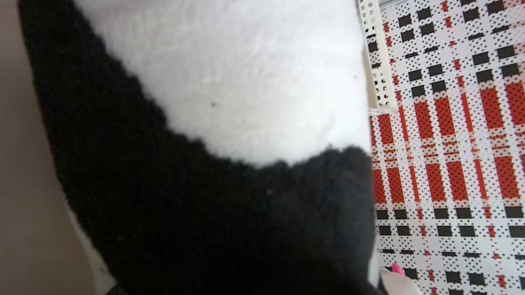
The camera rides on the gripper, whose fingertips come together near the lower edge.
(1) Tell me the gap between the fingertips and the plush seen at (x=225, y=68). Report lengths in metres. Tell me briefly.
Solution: It's 0.075 m.
